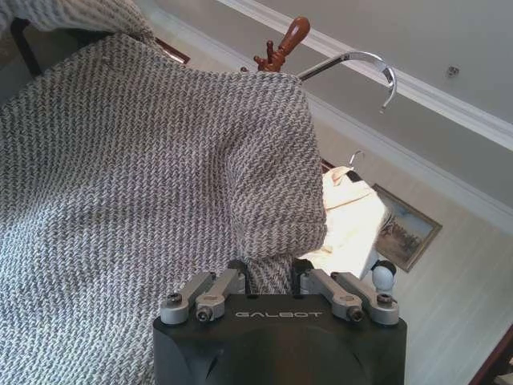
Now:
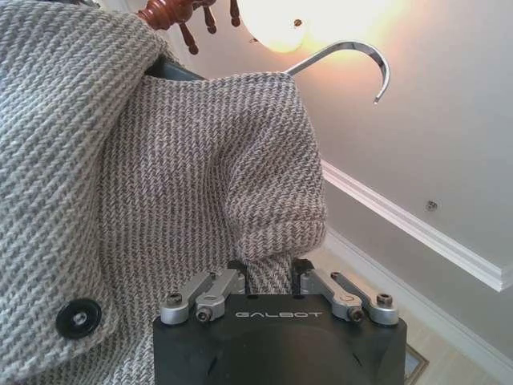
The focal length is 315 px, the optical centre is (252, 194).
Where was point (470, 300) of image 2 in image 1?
[487, 165]
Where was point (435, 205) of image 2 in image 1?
[457, 71]
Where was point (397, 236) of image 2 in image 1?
[413, 111]
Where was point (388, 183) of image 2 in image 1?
[403, 53]
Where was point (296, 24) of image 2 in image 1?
out of view
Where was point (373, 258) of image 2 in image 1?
[387, 137]
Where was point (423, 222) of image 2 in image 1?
[442, 92]
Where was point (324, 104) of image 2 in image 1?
out of view
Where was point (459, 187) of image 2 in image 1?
[486, 44]
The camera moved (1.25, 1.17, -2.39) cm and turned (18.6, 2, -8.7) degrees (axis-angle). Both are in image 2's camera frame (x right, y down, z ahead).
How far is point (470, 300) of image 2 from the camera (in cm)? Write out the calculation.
Match in image 1: (487, 165)
Lens distortion: small
With the camera's turn undone = (487, 165) rotated by (-18.6, -2, 8.7) degrees = (473, 304)
Parallax in y = 304 - 300 = 4 px, too small to triangulate
Depth by eye: about 274.3 cm
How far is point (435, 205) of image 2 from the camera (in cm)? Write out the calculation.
Match in image 1: (457, 71)
Lens distortion: small
With the camera's turn undone = (457, 71) rotated by (-18.6, -2, 8.7) degrees = (439, 209)
Parallax in x = 439 - 435 = 4 px, too small to triangulate
Depth by eye: about 246.4 cm
